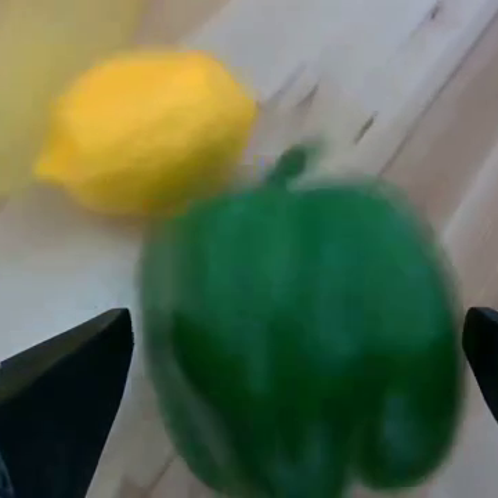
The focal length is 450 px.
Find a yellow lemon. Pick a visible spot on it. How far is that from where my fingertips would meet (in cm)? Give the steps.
Where the fingertips would meet: pixel (298, 332), depth ~ 11.0 cm
Yellow lemon: pixel (152, 115), depth ~ 12.4 cm
Ahead = object depth - fingertip depth = 12.4 - 11.0 = 1.4 cm
Right of the fingertips ~ -3.9 cm
Down from the fingertips ~ -5.7 cm
Straight-line distance = sqrt(ahead**2 + right**2 + down**2) = sqrt(1.4**2 + (-3.9)**2 + (-5.7)**2) = 7.0 cm
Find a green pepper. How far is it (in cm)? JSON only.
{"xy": [300, 345], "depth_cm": 8.7}
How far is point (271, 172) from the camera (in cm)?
17.5
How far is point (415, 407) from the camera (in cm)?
9.5
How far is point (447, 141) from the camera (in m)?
0.193
